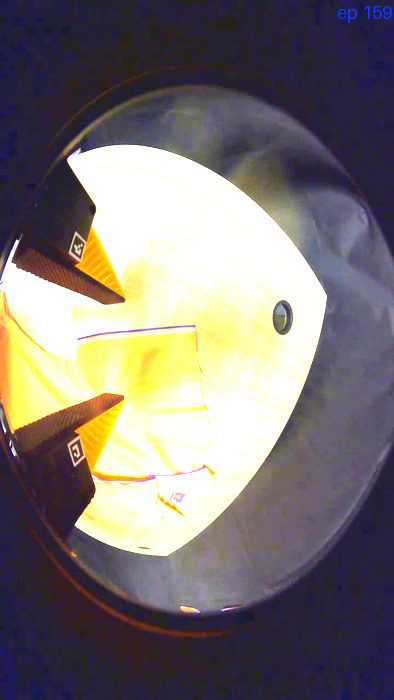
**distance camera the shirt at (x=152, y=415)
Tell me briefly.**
Close to 21.2 cm.

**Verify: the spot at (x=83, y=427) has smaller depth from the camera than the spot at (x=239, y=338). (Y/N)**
Y.

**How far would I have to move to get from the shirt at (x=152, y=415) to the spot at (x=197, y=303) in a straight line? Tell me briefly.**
Roughly 15.6 cm in a straight line.

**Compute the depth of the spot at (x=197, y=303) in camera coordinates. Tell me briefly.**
Maybe 20.5 cm.

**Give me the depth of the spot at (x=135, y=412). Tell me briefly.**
The spot at (x=135, y=412) sits about 20.5 cm away.

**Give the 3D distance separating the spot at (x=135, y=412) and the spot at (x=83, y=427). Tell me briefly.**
That's roughly 13.1 cm.

